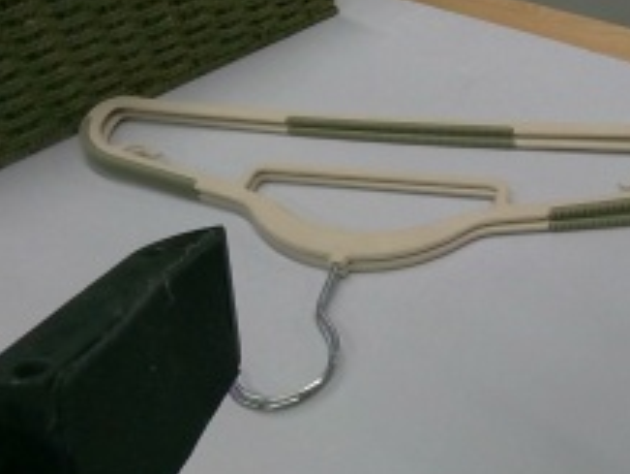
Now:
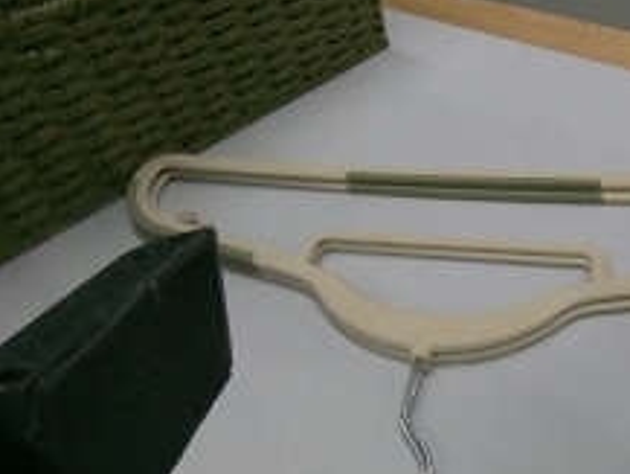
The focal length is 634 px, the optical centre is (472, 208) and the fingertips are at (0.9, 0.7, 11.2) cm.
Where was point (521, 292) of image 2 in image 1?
[431, 215]
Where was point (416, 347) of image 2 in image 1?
[334, 255]
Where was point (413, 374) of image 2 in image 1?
[329, 277]
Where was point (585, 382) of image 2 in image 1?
[479, 286]
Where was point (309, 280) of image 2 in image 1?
[244, 202]
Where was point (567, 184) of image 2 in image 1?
[484, 131]
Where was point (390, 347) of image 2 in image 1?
[311, 255]
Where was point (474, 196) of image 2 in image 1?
[401, 139]
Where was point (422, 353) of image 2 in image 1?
[338, 260]
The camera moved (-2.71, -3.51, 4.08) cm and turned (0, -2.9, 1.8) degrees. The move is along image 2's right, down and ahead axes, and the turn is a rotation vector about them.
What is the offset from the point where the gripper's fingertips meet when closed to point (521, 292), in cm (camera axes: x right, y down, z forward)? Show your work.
Same point in image 1: (431, 215)
Lens distortion: small
Corrected for the turn = (431, 215) rotated by (0, 2.9, -1.8) degrees = (463, 216)
Disparity in y = 216 − 292 = -76 px
Pixels from centre = 216 − 208 = 8 px
Depth = (focal length × move down − pixels from centre × move ahead) / disparity = (634 × (-3.51) − 8 × 4.08) / (-76) = (-2225.34 − 32.64) / (-76) = -2257.98 / (-76) = 29.7 cm
Right of the camera = (x − centre x) × depth / focal length = (521 − 472) × 29.7 / 634 = 2.3 cm
Down from the camera = (y − centre y) × depth / focal length = (292 − 208) × 29.7 / 634 = 3.9 cm
From the fingertips = (right, down, depth) − fingertips = (2.3, 3.9, 29.7) − (0.9, 0.7, 11.2) = (1.4, 3.2, 18.5) cm
Between the fingers? no
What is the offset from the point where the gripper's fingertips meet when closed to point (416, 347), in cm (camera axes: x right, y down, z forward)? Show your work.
Same point in image 1: (334, 255)
Lens distortion: small
Corrected for the turn = (334, 255) rotated by (0, 2.9, -1.8) degrees = (369, 258)
Disparity in y = 258 − 347 = -89 px
Pixels from centre = 258 − 208 = 50 px
Depth = (focal length × move down − pixels from centre × move ahead) / disparity = (634 × (-3.51) − 50 × 4.08) / (-89) = (-2225.34 − 204) / (-89) = -2429.34 / (-89) = 27.3 cm
Right of the camera = (x − centre x) × depth / focal length = (416 − 472) × 27.3 / 634 = -2.4 cm
Down from the camera = (y − centre y) × depth / focal length = (347 − 208) × 27.3 / 634 = 6.0 cm
From the fingertips = (right, down, depth) − fingertips = (-2.4, 6.0, 27.3) − (0.9, 0.7, 11.2) = (-3.3, 5.3, 16.1) cm
Between the fingers? no
